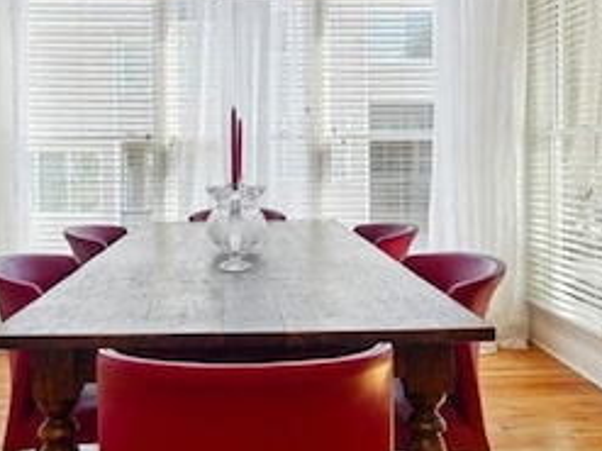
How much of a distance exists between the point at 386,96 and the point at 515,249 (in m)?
1.17

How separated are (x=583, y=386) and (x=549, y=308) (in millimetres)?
613

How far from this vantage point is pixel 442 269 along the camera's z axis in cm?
257

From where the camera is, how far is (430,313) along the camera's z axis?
63.8 inches

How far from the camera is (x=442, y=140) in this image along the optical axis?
15.2 ft

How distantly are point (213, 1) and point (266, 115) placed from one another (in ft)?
2.41

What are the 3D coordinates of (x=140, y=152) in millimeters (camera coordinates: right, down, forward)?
(-968, -444, 4672)

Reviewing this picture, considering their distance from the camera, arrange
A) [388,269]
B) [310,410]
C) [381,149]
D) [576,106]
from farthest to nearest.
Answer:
[381,149] > [576,106] > [388,269] > [310,410]

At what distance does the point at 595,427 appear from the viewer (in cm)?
330

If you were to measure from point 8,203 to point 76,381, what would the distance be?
3.23 meters

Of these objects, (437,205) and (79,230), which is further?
(437,205)

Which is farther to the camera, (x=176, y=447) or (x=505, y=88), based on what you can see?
(x=505, y=88)

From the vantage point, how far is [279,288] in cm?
189

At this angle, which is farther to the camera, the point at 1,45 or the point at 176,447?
the point at 1,45

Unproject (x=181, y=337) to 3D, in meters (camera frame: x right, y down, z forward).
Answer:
(-0.22, 0.20, 1.46)

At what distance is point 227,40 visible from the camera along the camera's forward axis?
4.48m

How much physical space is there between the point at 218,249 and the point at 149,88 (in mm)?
2394

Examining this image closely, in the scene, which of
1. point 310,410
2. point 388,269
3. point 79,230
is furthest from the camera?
point 79,230

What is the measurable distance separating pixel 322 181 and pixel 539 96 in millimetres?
1332

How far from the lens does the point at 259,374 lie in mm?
1231

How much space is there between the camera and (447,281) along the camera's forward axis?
8.31 ft

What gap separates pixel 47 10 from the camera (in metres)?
4.55

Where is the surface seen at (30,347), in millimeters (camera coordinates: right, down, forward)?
(-485, 215, 1414)
